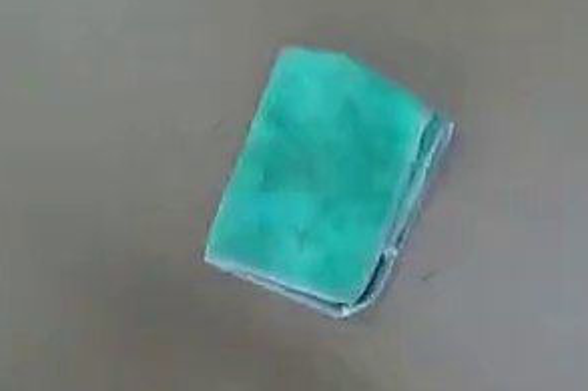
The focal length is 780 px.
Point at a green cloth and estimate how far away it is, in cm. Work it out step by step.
Pixel: (320, 201)
Edge pixels: (283, 291), (373, 73)
Apparent size = √((373 - 283)² + (291 - 73)²) = 236 px
Physical size ≈ 14.5 cm
Distance = focal length × physical size / apparent size = 780 × 14.5 / 236 = 47.9 cm
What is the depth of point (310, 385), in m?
0.49
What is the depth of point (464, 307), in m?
0.47
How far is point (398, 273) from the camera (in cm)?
48.3
